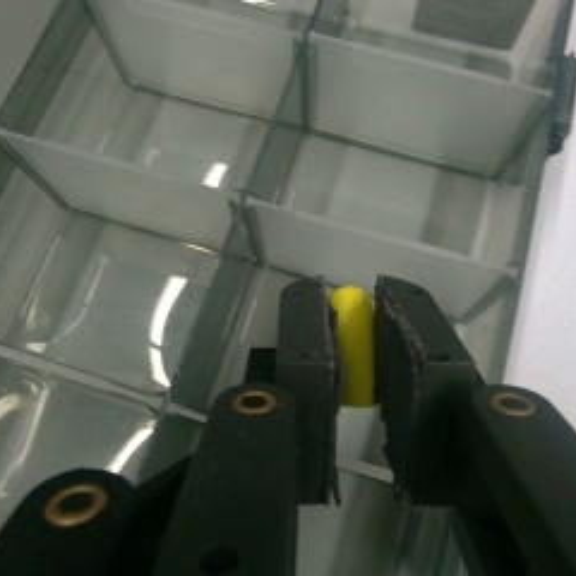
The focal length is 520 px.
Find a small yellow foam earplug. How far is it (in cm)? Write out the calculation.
Position in the image: (349, 339)
Endpoints: (351, 286), (354, 406)
Size in the image = √((354 - 351)² + (406 - 286)²) = 120 px
True size ≈ 2.1 cm
Distance = focal length × true size / size in the image = 520 × 2.1 / 120 = 9.1 cm
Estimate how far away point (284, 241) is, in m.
0.134
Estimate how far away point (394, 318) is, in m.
0.084
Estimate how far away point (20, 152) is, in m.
0.130
